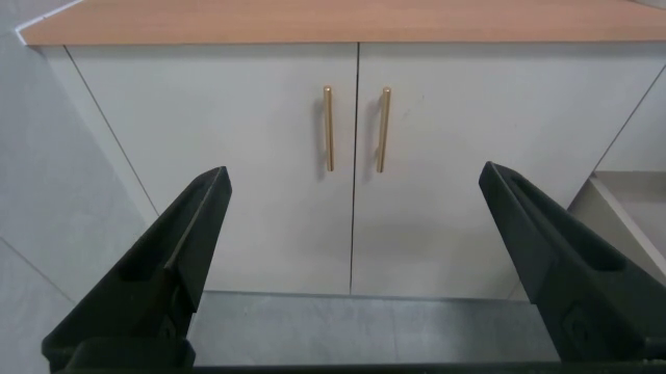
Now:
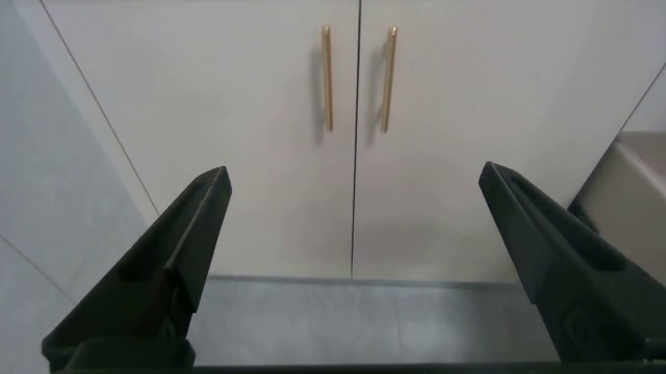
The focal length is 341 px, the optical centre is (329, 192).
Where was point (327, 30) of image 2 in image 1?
[328, 90]
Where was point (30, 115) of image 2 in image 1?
[59, 159]
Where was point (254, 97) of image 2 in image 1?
[261, 139]
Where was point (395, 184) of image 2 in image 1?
[391, 213]
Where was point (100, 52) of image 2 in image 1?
[121, 101]
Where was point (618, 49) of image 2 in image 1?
[590, 102]
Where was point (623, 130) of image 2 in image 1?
[598, 167]
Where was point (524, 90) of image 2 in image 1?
[508, 135]
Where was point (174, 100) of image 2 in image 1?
[187, 141]
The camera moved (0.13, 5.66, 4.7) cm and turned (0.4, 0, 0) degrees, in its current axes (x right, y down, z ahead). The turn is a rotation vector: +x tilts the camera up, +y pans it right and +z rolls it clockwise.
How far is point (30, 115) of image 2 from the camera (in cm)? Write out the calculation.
Match in image 1: (59, 159)
Lens distortion: small
Corrected for the turn = (59, 159) rotated by (-0.4, 0, 0) degrees = (59, 161)
Disparity in y = 161 - 115 = 46 px
Pixels from centre = 161 - 192 = -31 px
Depth = (focal length * move down - pixels from centre * move ahead) / disparity = (341 * 5.66 - (-31) * 4.7) / 46 = (1930.06 - (-145.7)) / 46 = 2075.76 / 46 = 45.1 cm
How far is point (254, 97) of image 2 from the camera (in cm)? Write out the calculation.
Match in image 1: (261, 139)
Lens distortion: small
Corrected for the turn = (261, 139) rotated by (-0.4, 0, 0) degrees = (261, 141)
Disparity in y = 141 - 97 = 44 px
Pixels from centre = 141 - 192 = -51 px
Depth = (focal length * move down - pixels from centre * move ahead) / disparity = (341 * 5.66 - (-51) * 4.7) / 44 = (1930.06 - (-239.7)) / 44 = 2169.76 / 44 = 49.3 cm
